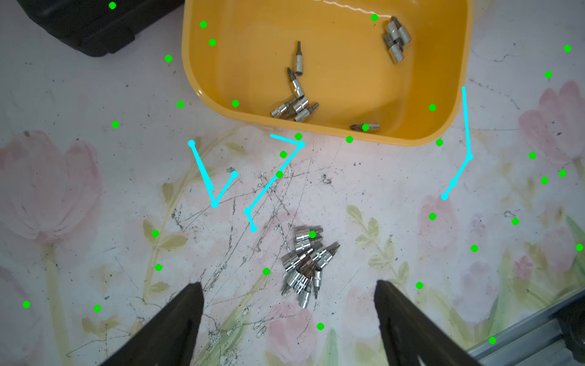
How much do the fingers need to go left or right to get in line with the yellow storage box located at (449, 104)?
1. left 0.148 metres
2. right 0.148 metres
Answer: 2.
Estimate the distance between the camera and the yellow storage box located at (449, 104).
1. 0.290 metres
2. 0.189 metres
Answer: 2.
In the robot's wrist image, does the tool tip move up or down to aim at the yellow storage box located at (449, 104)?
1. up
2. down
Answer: 1.
